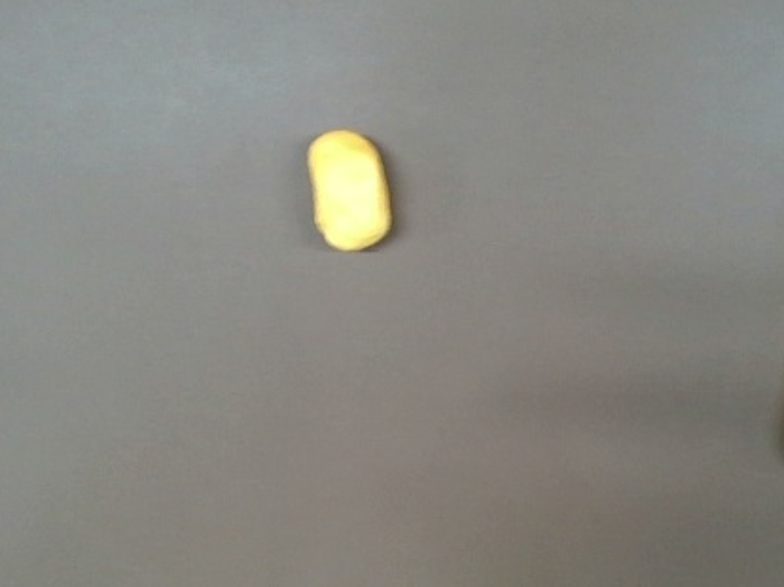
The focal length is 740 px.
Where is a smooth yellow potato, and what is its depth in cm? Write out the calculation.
Pixel: (351, 209)
Edge pixels: (343, 132), (356, 250)
Size in the image = √((356 − 343)² + (250 − 132)²) = 119 px
Real size ≈ 9.1 cm
Depth = focal length × real size / size in the image = 740 × 9.1 / 119 = 56.6 cm
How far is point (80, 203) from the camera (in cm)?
62.4
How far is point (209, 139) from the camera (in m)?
0.605
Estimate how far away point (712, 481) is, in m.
0.667
